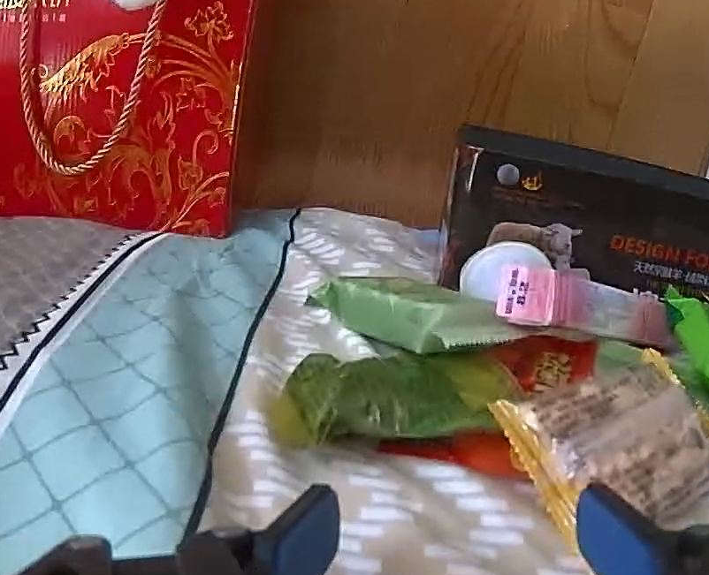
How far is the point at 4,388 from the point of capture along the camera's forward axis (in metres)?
0.20

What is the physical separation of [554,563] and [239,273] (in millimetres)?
214

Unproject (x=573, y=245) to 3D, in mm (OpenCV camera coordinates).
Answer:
(111, -22, 324)

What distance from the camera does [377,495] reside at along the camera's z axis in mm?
192

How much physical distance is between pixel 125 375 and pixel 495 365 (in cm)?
13.7

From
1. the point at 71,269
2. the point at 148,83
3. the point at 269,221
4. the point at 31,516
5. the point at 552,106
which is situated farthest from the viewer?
the point at 552,106

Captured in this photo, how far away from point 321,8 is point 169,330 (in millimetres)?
291

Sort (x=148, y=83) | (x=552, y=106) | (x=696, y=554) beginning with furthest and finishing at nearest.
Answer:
(x=552, y=106), (x=148, y=83), (x=696, y=554)

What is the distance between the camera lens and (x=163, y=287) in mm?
300

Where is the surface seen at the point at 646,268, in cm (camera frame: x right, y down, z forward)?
(15.2, -1.2, 32.2)

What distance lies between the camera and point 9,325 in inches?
9.41

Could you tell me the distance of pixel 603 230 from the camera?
0.32m

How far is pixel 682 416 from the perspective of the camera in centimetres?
20.9

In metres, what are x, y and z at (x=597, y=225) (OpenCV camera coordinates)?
(0.123, -0.033, 0.320)

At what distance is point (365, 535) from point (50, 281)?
0.20m

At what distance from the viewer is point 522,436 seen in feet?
0.63

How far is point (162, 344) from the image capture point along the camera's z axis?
243mm

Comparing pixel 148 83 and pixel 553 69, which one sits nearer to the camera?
pixel 148 83

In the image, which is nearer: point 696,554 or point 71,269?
point 696,554

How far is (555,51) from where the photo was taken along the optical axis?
17.60 inches

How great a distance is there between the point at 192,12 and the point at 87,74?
7.3 cm

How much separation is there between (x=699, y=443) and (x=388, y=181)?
13.10 inches

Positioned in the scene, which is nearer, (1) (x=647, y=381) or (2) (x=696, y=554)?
(2) (x=696, y=554)
